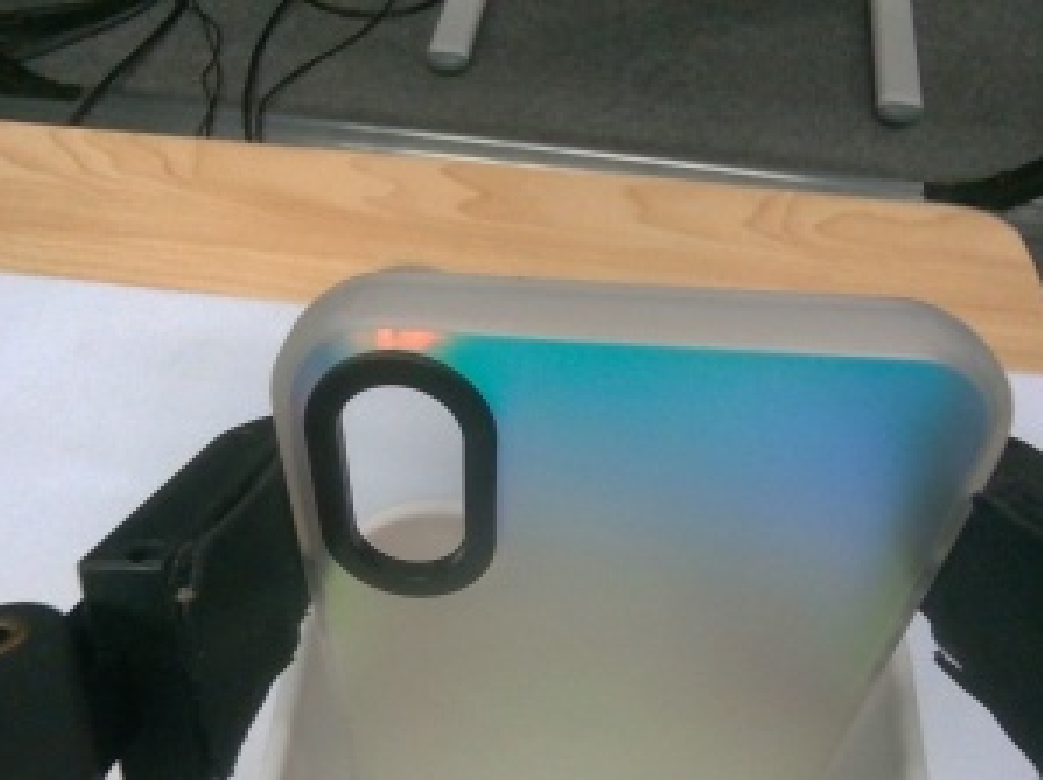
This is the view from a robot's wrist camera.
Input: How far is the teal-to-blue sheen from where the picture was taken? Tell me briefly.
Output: Close to 0.069 m.
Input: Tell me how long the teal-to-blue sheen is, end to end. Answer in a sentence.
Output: My estimate is 0.044 m.
